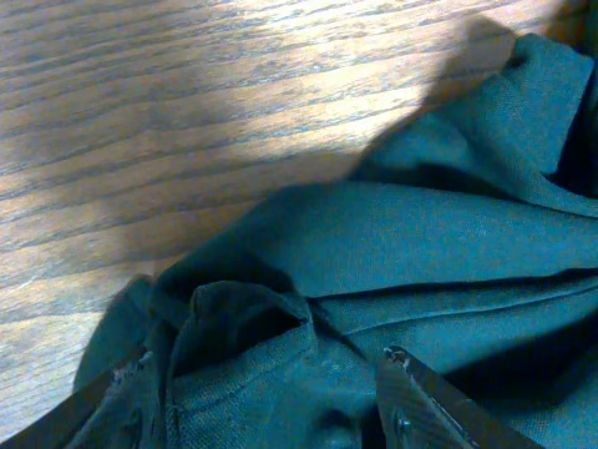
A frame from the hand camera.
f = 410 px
Depth estimate for the garment at pixel column 472, row 255, please.
[A] 9.8 cm [B] 15.6 cm
B
what's the side-to-side gap from the fingers to the garment at pixel column 472, row 255
[A] right: 7.9 cm [B] left: 7.9 cm
A
